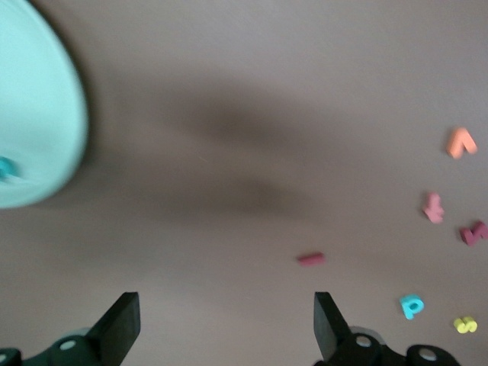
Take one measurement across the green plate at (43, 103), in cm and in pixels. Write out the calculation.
Physical span ≈ 14.6 cm
Edges: (44, 20), (44, 198)
Span in pixels = 198 - 20 = 178 px
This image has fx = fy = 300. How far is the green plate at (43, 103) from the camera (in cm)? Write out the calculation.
Depth = focal length × physical span / span in pixels = 300 × 14.6 / 178 = 24.6 cm
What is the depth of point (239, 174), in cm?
28.8
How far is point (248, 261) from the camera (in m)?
0.33
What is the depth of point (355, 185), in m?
0.30
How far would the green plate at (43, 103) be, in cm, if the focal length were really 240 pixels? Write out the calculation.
Depth = focal length × physical span / span in pixels = 240 × 14.6 / 178 = 19.7 cm
